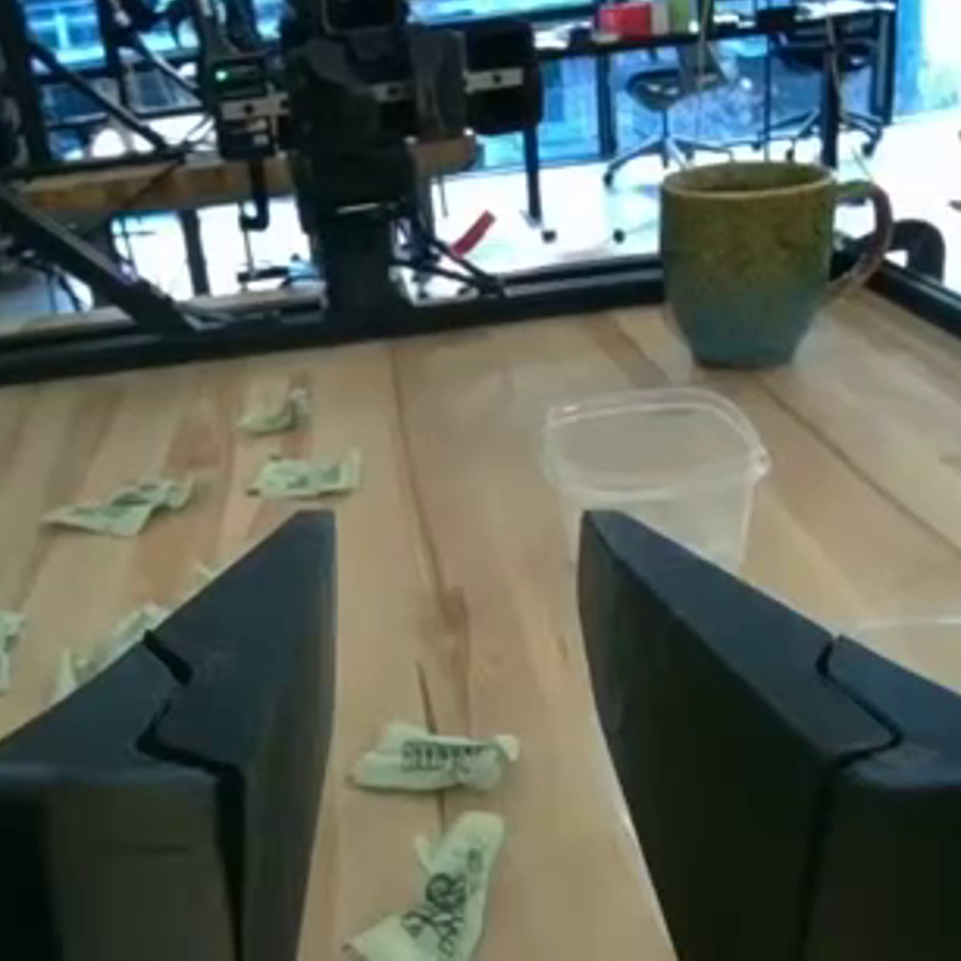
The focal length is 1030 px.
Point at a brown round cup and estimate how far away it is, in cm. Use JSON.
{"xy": [759, 258], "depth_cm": 57.8}
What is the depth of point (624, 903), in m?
0.279
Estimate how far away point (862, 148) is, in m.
4.244
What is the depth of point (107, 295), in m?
0.744
